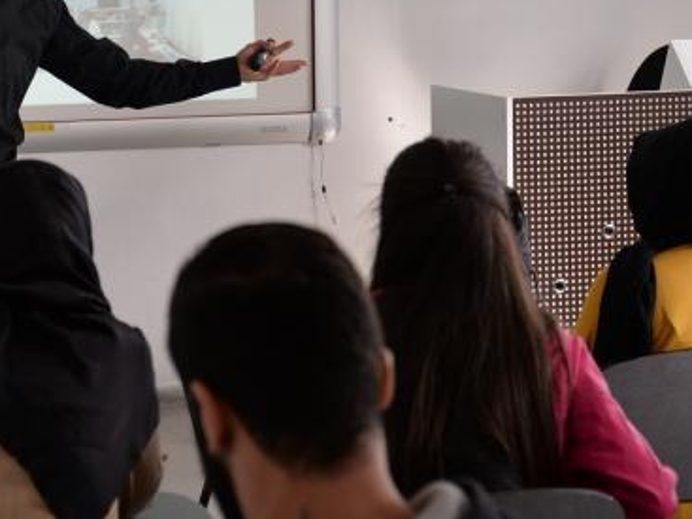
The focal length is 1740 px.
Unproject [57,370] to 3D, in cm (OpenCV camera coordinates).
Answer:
(-34, 13, 210)

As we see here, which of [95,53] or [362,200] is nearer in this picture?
[95,53]

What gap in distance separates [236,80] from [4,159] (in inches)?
23.9

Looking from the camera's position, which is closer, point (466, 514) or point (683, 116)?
point (466, 514)

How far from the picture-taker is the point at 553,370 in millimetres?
2306

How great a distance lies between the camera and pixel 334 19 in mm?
6028

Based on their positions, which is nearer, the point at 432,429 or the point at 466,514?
the point at 466,514

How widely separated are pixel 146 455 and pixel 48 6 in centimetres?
225

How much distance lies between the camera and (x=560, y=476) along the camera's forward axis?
7.69 feet

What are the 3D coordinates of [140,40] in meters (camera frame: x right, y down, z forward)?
(-0.70, -0.74, 5.91)

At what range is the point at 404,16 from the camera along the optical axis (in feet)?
20.3

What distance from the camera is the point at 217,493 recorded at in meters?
1.42

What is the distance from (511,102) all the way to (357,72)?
2.18 metres

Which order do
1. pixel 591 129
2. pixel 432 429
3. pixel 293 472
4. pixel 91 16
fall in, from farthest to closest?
pixel 91 16 → pixel 591 129 → pixel 432 429 → pixel 293 472

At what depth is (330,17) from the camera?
600 centimetres

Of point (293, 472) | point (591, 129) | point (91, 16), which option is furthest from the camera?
point (91, 16)

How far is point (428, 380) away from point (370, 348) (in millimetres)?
945

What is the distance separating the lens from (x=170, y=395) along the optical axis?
6.24 metres

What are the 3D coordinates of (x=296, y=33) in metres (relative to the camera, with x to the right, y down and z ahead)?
(-0.17, -0.78, 5.99)

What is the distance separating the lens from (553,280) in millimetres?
4172

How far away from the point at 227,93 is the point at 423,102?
76cm

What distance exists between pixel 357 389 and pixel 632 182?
6.72 ft

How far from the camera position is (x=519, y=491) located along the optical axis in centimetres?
209
